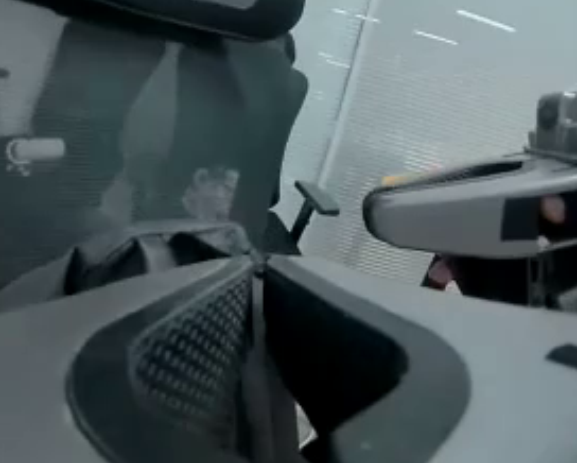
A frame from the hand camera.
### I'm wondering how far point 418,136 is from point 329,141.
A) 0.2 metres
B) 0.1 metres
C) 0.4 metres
C

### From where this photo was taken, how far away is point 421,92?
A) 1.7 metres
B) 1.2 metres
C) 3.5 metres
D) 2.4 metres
B

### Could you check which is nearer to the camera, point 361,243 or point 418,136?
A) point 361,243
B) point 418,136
B

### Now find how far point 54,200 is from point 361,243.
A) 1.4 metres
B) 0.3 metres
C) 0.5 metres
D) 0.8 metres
A

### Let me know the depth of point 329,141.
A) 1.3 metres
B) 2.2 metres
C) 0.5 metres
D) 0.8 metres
A

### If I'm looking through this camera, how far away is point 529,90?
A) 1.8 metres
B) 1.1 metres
B

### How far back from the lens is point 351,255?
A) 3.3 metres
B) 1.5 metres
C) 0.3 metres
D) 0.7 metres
B

